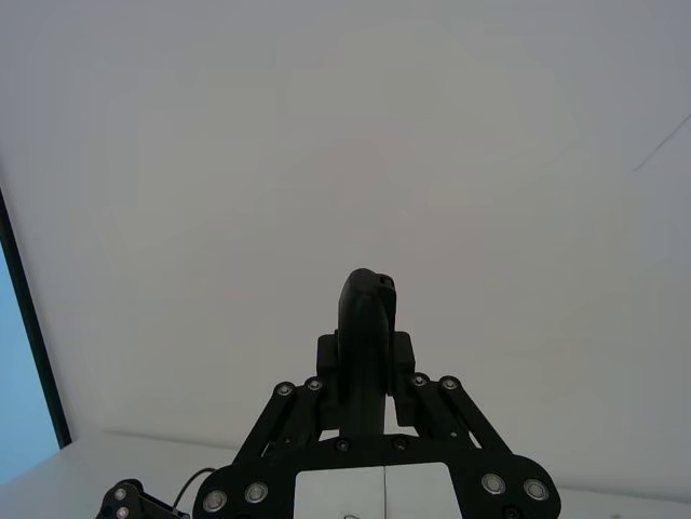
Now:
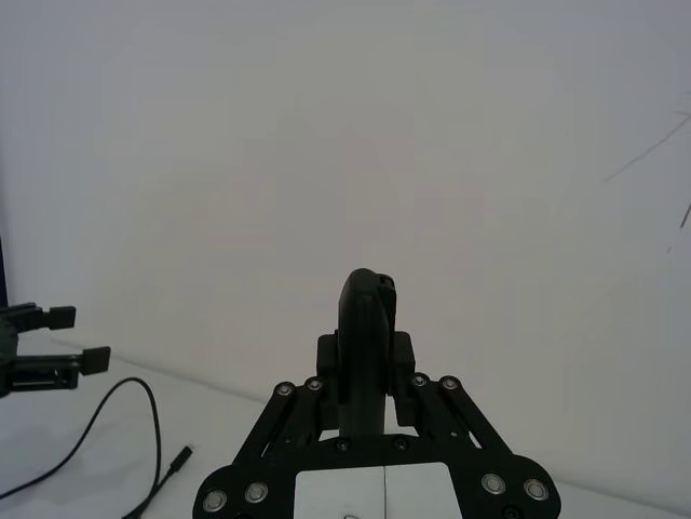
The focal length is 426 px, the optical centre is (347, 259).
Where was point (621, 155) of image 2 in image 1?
[643, 148]
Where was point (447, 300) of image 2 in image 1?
[489, 327]
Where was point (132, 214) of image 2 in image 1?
[160, 295]
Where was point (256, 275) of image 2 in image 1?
[290, 334]
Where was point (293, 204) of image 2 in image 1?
[314, 258]
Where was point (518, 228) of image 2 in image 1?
[549, 242]
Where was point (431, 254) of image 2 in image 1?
[463, 284]
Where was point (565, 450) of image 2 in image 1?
[651, 466]
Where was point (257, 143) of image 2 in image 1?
[268, 205]
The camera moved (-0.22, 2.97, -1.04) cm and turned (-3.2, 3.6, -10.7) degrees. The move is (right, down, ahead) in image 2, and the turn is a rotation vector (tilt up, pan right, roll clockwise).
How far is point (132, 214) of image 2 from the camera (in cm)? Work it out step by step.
Match in image 1: (160, 295)
Lens distortion: small
Corrected for the turn = (160, 295) rotated by (3.2, -3.6, 10.7) degrees = (126, 233)
Parallax in y = 233 - 214 = 19 px
Pixels from centre = 233 - 259 = -26 px
Depth = (focal length * move down - pixels from centre * move ahead) / parallax = (426 * 2.97 - (-26) * (-1.04)) / 19 = (1265.22 - 27.04) / 19 = 1238.18 / 19 = 65.2 cm
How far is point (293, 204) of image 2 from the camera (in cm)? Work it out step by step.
Match in image 1: (314, 258)
Lens distortion: small
Corrected for the turn = (314, 258) rotated by (3.2, -3.6, 10.7) degrees = (290, 226)
Parallax in y = 226 - 204 = 22 px
Pixels from centre = 226 - 259 = -33 px
Depth = (focal length * move down - pixels from centre * move ahead) / parallax = (426 * 2.97 - (-33) * (-1.04)) / 22 = (1265.22 - 34.32) / 22 = 1230.9 / 22 = 56.0 cm
